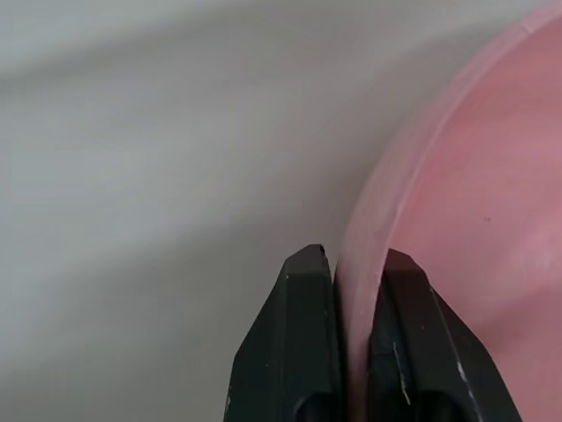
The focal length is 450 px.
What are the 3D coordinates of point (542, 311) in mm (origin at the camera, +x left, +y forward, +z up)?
(-73, 121, -28)

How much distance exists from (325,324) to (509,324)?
79 mm

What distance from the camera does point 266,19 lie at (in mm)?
122

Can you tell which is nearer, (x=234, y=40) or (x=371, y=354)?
(x=371, y=354)

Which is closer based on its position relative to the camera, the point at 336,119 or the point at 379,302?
the point at 379,302

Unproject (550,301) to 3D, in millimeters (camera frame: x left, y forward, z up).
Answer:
(-76, 122, -25)

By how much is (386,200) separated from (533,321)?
0.082 m

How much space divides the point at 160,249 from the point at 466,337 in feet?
0.246

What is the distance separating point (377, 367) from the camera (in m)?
0.063

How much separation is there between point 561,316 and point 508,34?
92 millimetres

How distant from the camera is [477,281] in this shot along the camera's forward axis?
11.5 centimetres

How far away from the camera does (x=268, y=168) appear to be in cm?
11.9

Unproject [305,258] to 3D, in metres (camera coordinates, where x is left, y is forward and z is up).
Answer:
(-0.004, 0.079, -0.008)

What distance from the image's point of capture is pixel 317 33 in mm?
126

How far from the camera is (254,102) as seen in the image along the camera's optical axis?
12.0 cm

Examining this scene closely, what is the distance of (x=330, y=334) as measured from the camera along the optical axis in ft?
0.208

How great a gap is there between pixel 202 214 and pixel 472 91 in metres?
0.070

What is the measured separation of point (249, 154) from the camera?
11.8 cm

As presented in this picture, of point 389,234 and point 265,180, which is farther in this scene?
point 265,180

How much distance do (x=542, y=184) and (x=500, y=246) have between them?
0.021m

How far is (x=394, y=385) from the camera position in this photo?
0.199 ft
